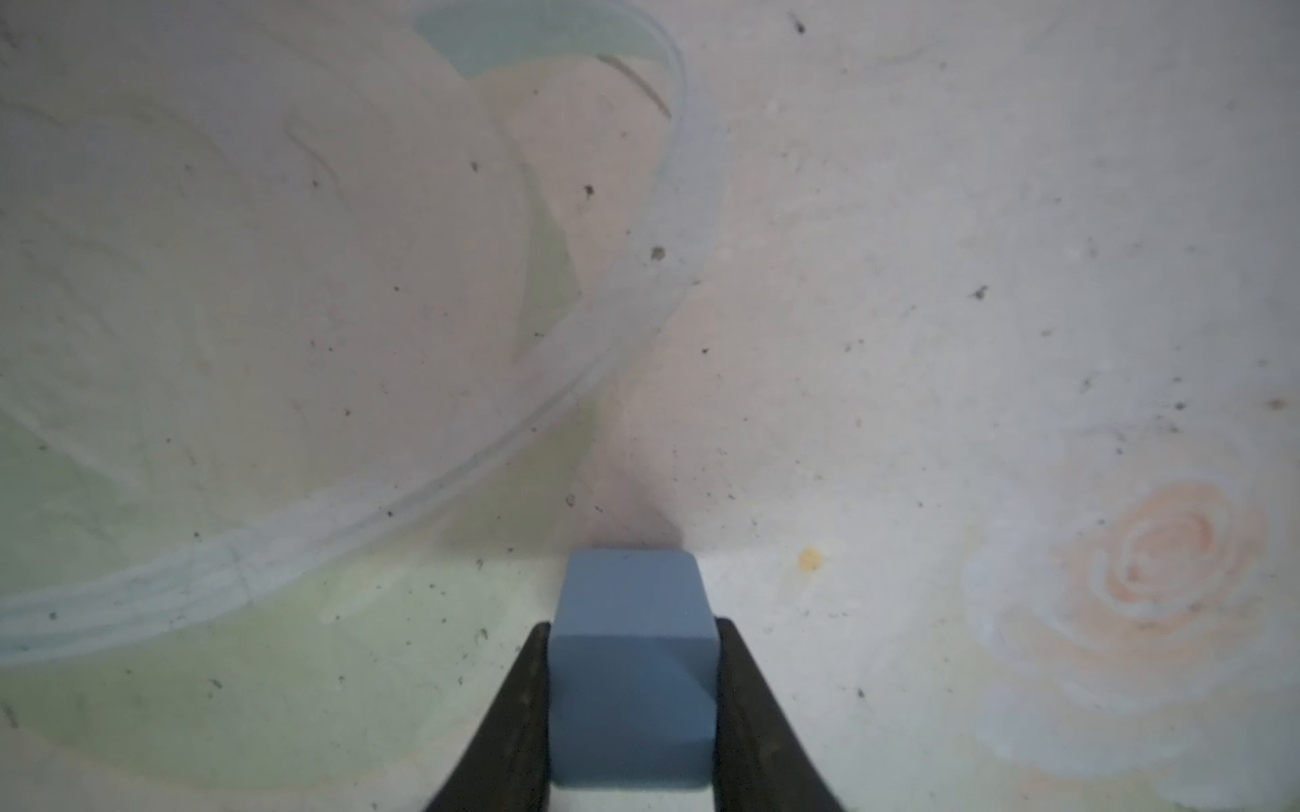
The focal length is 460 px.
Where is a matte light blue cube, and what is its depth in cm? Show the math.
Pixel: (634, 630)
Endpoints: (548, 668), (717, 670)
Size in pixels = √((717 − 548)² + (670 − 668)²) = 169 px
True size ≈ 2.9 cm
Depth = focal length × true size / size in pixels = 460 × 2.9 / 169 = 7.9 cm
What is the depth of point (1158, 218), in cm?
9.9
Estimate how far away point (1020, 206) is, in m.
0.099
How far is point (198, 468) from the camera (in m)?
0.111
